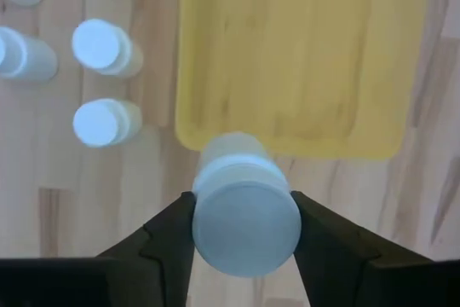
A grasp on the round cap at 96,38 requires a jaw opening of about 36 mm.
Looking through the camera, the round cap at 96,38 is about 203 mm away.
